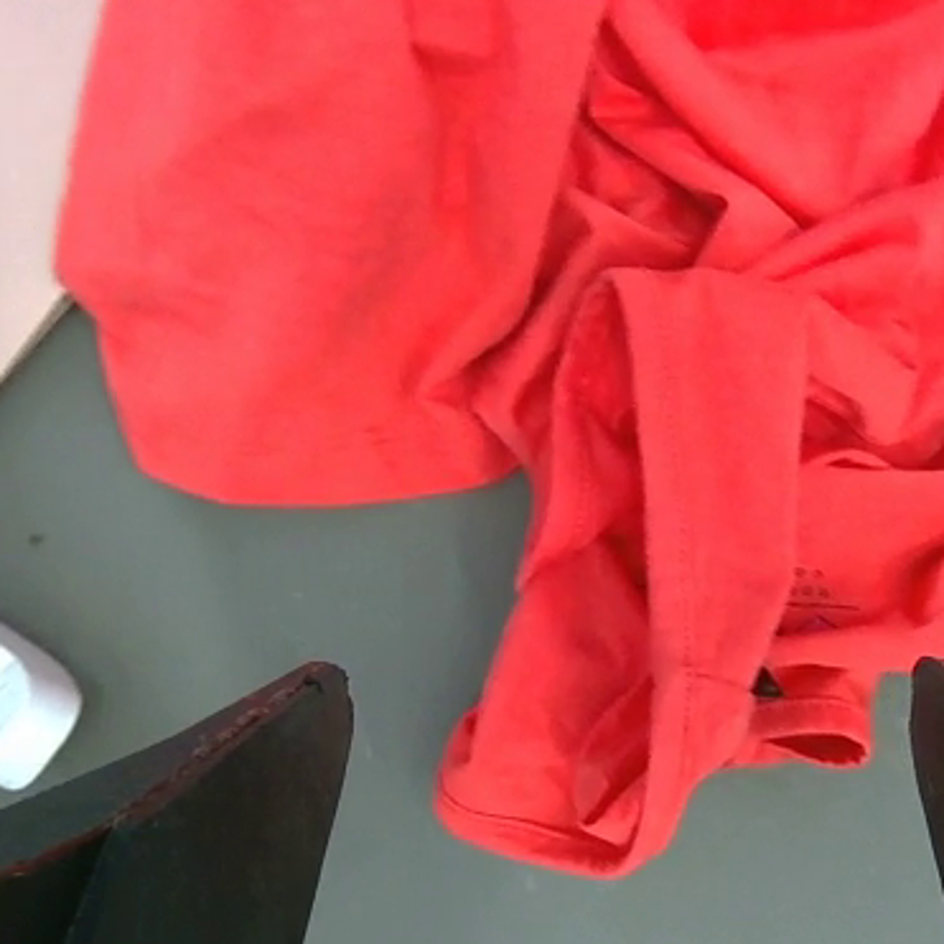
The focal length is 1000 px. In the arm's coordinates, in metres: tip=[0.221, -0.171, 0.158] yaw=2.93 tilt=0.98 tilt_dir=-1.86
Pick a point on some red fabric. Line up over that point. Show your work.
Red fabric: at (823, 260)
Going straight down, the gripper lands at: (578, 673)
Error right in the image ≈ 0.060 m
Error up in the image ≈ 0.104 m
Image right, in the arm's axes = (cos(yaw), sin(yaw)) = (cos(2.93), sin(2.93)) = (-0.978, 0.210)
Image up, in the arm's axes = (-sin(yaw), cos(yaw)) = (-0.210, -0.978)
Move = error right * image right + error up * image up = 0.060 * (-0.978, 0.210) + 0.104 * (-0.210, -0.978) = (-0.081, -0.089) m
Target = tip + move = (0.221, -0.171) + (-0.081, -0.089) = (0.140, -0.260) m
Distance to move = sqrt((-0.081)^2 + (-0.089)^2) = 0.120 m
Lined up already (within 0.02 m)? 0.120 >= 0.02, so no
